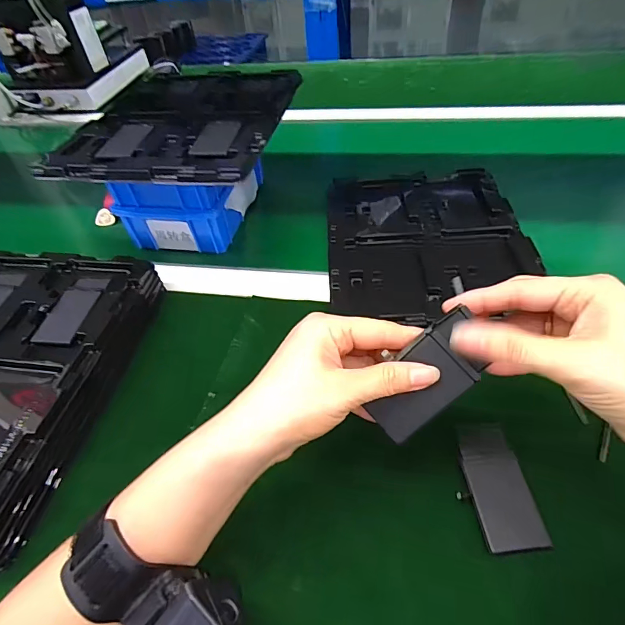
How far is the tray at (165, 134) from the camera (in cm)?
45.0
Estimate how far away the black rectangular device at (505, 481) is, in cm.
28.2
